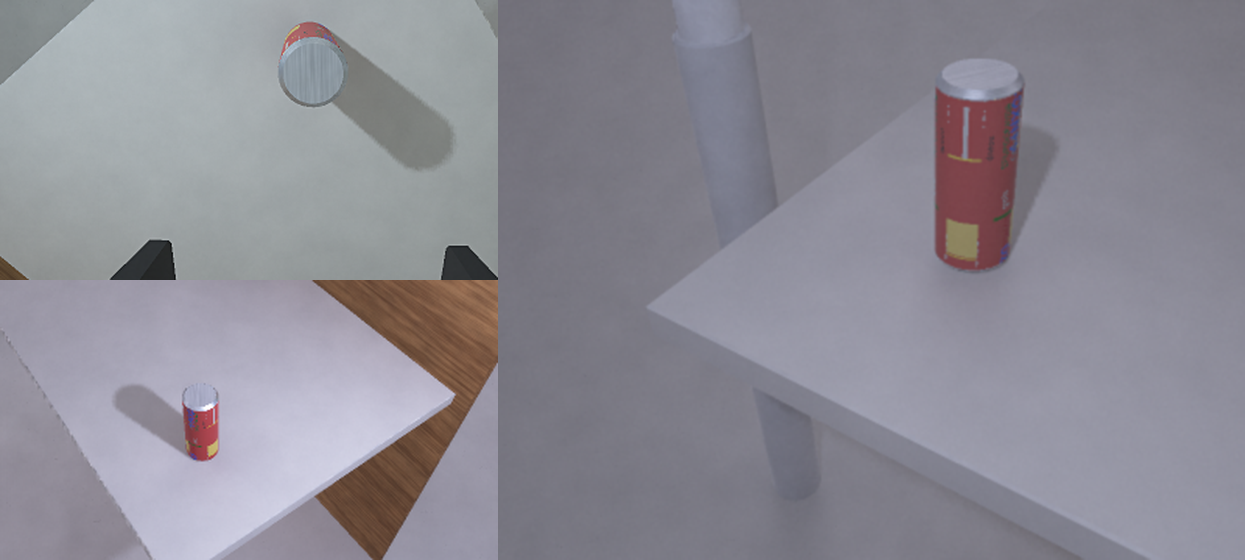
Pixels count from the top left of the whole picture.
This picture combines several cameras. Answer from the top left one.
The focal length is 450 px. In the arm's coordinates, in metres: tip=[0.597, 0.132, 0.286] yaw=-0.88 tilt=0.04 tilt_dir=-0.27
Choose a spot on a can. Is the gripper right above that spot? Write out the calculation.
Can: pixel (312, 66)
Spot straight below the gripper: (303, 79)
Error right in the picture ≈ 0.007 m
Error up in the picture ≈ 0.010 m
Picture right, in the arm's axes = (cos(yaw), sin(yaw)) = (cos(-0.88), sin(-0.88)) = (0.637, -0.771)
Picture up, in the arm's axes = (-sin(yaw), cos(yaw)) = (0.771, 0.637)
Move = error right × picture right + error up × picture up = 0.007 × (0.637, -0.771) + 0.010 × (0.771, 0.637) = (0.012, 0.001) m
Target = tip + move = (0.597, 0.132) + (0.012, 0.001) = (0.609, 0.133) m
Distance to move = √(0.012² + 0.001²) = 0.012 m
Lined up (within 0.02 m)? 0.012 < 0.02, so yes
